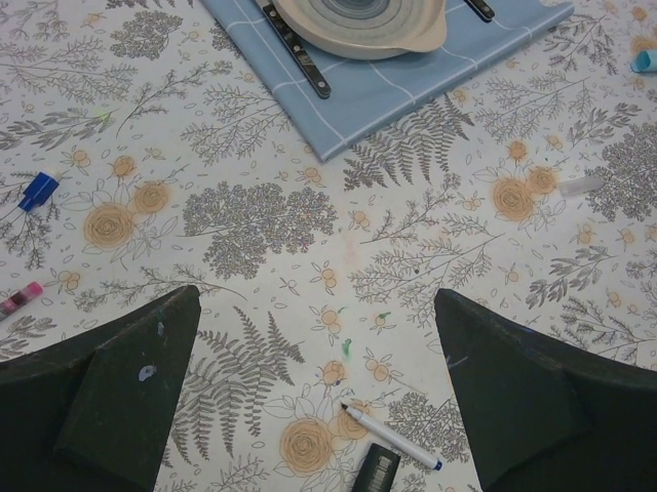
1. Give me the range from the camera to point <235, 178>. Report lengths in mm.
The depth is 357 mm.
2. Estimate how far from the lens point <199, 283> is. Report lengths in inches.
That's 13 in.
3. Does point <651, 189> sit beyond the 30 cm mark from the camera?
yep
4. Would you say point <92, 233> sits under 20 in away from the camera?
yep
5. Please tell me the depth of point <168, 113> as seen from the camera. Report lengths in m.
0.37 m, roughly.
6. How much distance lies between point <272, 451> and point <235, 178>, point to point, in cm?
~22 cm
